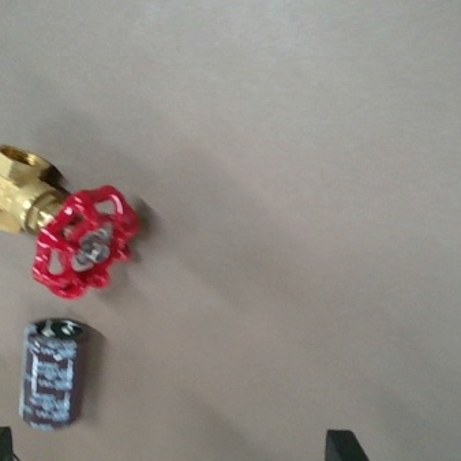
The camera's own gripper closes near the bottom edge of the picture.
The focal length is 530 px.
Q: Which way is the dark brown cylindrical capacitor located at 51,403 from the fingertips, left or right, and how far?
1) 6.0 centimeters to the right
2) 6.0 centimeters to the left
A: 2) 6.0 centimeters to the left
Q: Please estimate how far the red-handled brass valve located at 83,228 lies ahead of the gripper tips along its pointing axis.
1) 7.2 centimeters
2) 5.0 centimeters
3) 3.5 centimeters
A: 2) 5.0 centimeters
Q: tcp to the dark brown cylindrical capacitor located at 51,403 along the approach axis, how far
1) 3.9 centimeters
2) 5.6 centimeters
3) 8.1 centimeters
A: 3) 8.1 centimeters
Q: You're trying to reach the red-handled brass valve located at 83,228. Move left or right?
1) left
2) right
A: 1) left
